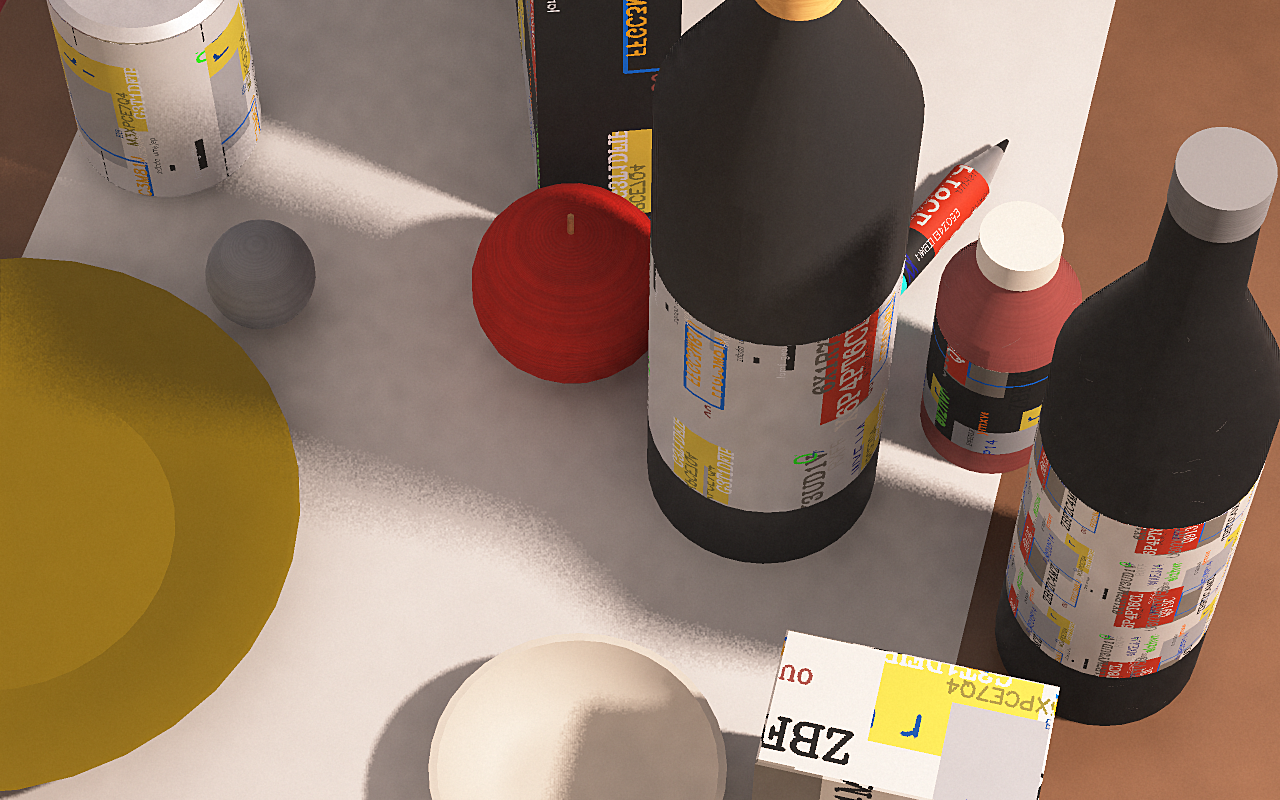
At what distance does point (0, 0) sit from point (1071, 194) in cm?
140.7

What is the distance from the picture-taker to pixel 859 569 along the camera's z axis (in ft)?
4.004

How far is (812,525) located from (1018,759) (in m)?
0.154

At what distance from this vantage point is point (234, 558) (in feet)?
3.958

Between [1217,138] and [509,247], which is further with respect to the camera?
[509,247]

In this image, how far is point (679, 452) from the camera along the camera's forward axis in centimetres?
117.9

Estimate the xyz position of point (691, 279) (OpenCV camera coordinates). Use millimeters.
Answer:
(17, -40, 1077)

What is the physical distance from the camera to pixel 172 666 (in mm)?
1183

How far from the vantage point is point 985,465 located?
1.237 m

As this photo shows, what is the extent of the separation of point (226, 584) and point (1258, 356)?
1.317ft

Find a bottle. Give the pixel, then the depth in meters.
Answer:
(997, 339), 1.166 meters

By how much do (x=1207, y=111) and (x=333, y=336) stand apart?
1.218ft

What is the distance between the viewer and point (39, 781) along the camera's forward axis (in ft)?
3.776

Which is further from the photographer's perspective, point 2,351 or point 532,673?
point 2,351

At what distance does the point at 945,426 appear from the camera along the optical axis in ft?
4.028

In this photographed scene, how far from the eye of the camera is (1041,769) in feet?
3.547

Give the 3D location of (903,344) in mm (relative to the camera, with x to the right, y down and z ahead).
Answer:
(104, -22, 1272)

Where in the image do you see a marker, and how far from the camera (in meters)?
(948, 209), 1.285 meters

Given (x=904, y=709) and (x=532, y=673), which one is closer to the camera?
(x=904, y=709)
